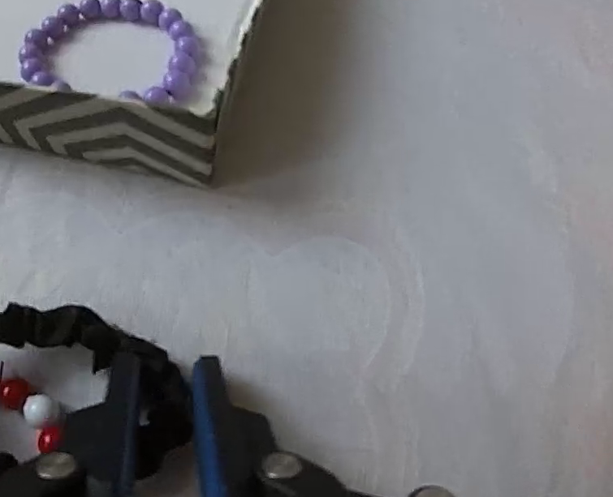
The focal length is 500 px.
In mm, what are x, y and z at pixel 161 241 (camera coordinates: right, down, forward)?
(-42, -2, 142)

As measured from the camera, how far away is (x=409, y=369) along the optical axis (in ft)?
0.462

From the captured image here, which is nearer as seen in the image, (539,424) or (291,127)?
(539,424)

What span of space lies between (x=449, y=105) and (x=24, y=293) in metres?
0.166

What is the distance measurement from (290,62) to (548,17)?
166mm

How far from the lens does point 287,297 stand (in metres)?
0.142

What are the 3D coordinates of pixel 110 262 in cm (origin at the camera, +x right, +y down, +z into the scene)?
(-5.6, 0.4, 13.6)

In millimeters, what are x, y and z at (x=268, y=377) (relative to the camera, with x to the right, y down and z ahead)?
(-9, 35, 132)

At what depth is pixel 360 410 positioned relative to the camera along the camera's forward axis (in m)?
0.134

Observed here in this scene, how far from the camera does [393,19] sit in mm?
204

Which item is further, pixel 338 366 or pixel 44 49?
pixel 44 49

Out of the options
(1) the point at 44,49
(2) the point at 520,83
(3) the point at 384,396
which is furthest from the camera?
(2) the point at 520,83

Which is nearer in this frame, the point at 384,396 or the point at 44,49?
the point at 384,396

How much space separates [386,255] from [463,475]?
71mm

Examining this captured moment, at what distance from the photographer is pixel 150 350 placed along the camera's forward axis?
0.400 feet

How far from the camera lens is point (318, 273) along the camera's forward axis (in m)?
0.147

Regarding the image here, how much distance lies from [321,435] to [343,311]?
3.6 cm

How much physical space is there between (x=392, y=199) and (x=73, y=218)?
4.02 inches

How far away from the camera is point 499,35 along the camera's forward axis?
0.216 meters

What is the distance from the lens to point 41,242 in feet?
0.440

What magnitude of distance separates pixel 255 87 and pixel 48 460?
14.1 cm

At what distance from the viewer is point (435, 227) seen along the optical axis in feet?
0.532

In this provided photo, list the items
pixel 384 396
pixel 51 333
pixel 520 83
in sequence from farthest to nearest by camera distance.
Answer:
pixel 520 83 → pixel 384 396 → pixel 51 333
